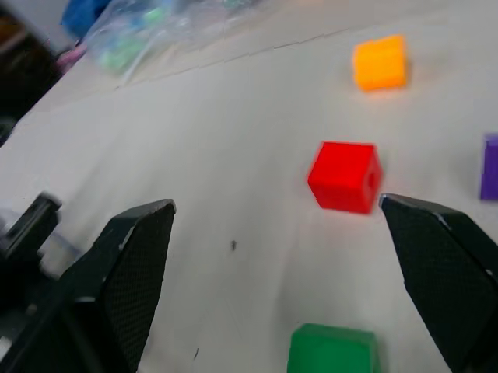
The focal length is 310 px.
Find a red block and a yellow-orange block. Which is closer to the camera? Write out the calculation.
Red block: at (345, 176), depth ≈ 15.4 cm
Yellow-orange block: at (379, 60), depth ≈ 20.4 cm
Compare the depths: 15.4 < 20.4
Closer to the camera: red block
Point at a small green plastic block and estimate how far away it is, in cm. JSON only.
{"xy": [322, 349], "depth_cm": 11.7}
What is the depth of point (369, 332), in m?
0.13
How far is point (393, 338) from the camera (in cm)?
12.5
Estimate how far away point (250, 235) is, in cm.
19.7
